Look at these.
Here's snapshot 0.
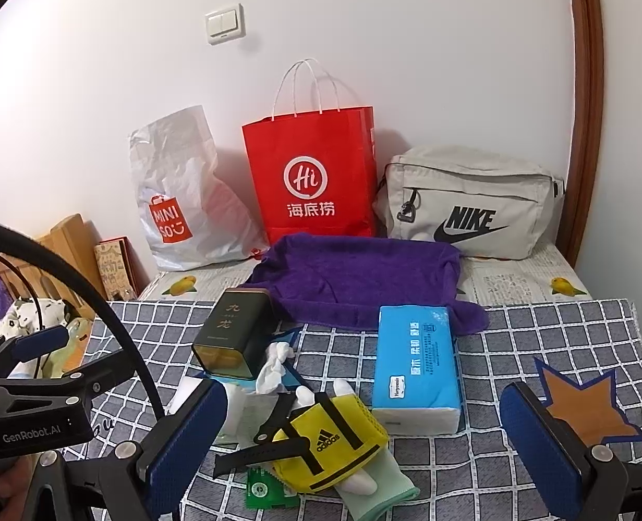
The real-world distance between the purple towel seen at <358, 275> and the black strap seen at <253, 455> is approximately 0.364 m.
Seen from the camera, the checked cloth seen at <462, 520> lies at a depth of 0.192 m.
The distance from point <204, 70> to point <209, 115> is 0.118 m.
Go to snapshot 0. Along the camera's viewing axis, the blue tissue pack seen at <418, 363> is 0.310 m out.
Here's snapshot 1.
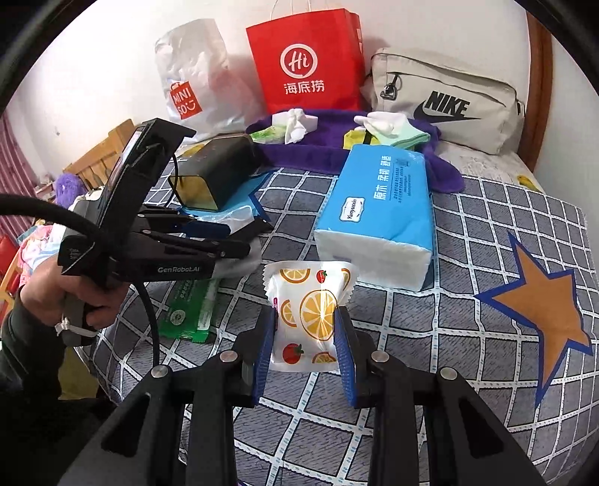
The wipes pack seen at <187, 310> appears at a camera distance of 0.193 m.
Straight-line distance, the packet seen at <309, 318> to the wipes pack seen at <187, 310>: 0.137 m.
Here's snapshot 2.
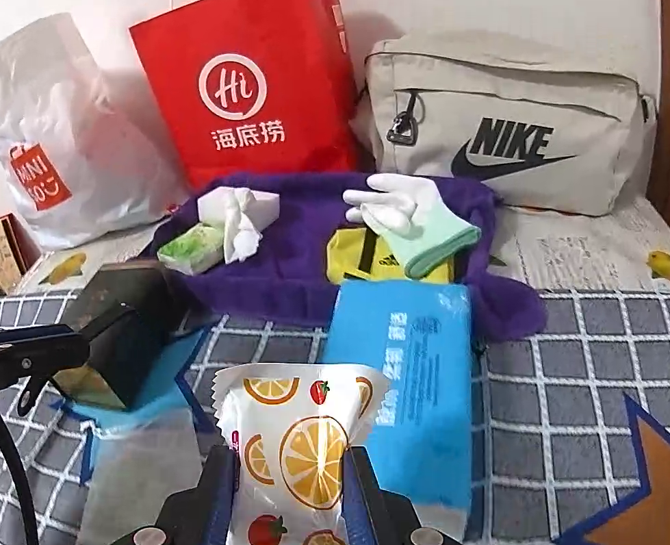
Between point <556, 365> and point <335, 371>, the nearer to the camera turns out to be point <335, 371>.
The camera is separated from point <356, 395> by 0.121 m.
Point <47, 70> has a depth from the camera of 0.384 m.
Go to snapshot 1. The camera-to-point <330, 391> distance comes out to 0.140 m.
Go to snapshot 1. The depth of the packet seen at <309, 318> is 0.118 m.
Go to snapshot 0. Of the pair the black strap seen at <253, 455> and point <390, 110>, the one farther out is point <390, 110>.
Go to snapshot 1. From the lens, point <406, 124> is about 0.298 m away.
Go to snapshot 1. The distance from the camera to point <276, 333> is 0.119 m.
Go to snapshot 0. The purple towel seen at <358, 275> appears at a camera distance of 0.563 m.
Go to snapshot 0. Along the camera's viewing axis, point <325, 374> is 0.391 m out.
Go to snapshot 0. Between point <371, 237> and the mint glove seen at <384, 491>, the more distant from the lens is point <371, 237>.
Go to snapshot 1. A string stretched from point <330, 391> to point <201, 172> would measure 0.271 m.
